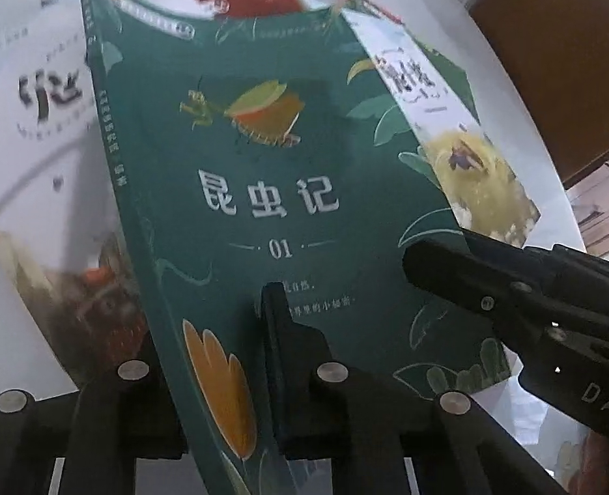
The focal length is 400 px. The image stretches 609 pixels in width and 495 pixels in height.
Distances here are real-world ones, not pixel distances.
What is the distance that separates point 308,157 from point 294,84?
43mm

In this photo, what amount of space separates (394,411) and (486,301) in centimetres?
6.9

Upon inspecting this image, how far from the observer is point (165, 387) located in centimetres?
8.0

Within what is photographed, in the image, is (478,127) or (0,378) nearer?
(0,378)

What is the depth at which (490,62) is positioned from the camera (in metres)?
0.47

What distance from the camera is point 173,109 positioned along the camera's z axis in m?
0.15

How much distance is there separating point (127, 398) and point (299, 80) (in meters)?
0.17

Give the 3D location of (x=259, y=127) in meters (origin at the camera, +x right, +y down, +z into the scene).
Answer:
(-0.019, -0.053, 0.170)

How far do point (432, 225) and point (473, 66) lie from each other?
366 mm

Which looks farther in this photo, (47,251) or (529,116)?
(529,116)

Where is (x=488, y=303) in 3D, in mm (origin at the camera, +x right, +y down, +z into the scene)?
(64, 21, 128)

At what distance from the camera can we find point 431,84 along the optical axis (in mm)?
298

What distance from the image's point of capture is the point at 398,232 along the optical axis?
0.558 feet

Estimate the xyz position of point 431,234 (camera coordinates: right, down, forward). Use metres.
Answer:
(0.056, -0.005, 0.170)

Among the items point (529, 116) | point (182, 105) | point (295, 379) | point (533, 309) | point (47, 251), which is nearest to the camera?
point (295, 379)

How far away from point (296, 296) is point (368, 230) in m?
0.04

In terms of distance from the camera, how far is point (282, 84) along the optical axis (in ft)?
0.60

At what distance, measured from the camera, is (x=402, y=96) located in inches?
9.61

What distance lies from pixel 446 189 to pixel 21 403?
0.22m

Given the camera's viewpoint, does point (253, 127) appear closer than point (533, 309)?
No

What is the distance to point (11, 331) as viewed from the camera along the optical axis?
12.3cm

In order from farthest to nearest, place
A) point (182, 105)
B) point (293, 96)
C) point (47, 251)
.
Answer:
1. point (293, 96)
2. point (182, 105)
3. point (47, 251)

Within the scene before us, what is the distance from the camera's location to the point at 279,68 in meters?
0.19
